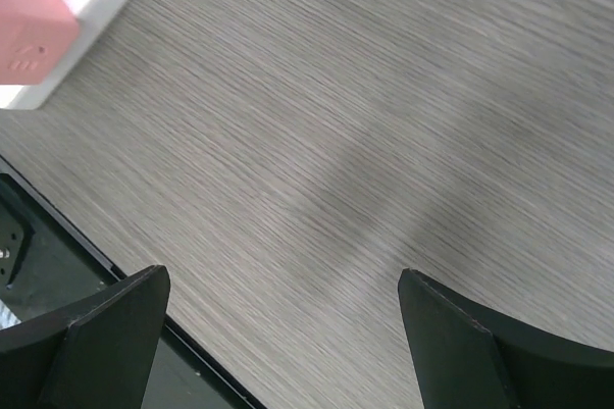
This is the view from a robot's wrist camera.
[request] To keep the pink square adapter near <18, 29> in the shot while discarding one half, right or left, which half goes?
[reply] right
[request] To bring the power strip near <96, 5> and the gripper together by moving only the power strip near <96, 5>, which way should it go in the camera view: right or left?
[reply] right
